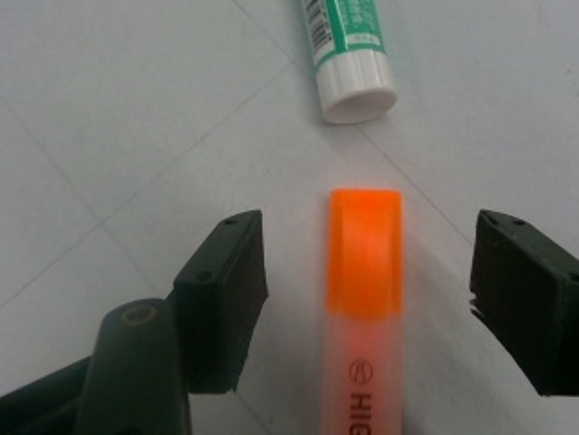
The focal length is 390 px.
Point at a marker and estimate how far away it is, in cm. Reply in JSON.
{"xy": [362, 312], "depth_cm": 12.3}
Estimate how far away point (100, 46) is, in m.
0.154
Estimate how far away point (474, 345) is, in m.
0.136
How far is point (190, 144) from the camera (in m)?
0.147
